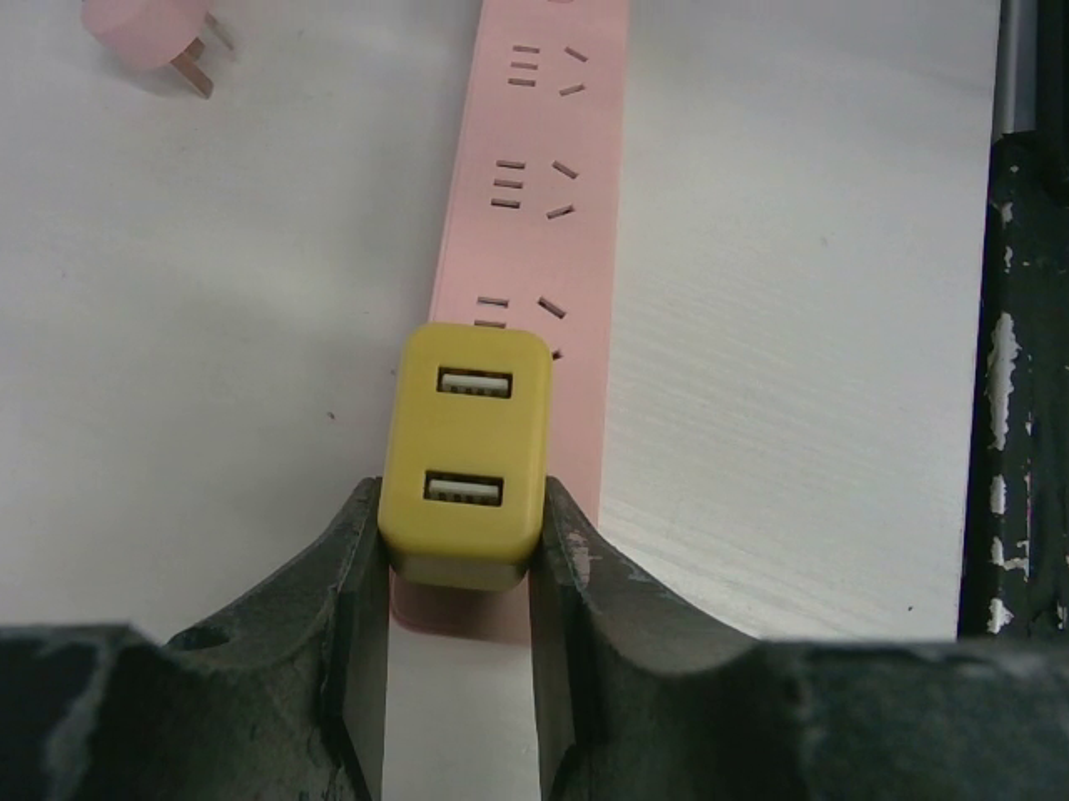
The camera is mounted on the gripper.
If the plug were pushed to the strip, would it move closer to the viewer or farther from the viewer?
Answer:
farther
Is the plug less wide than 5 centimetres?
Answer:
yes
The strip doesn't move. Which direction in the frame, up or down, does the plug have to travel to reach it?
Answer:
up
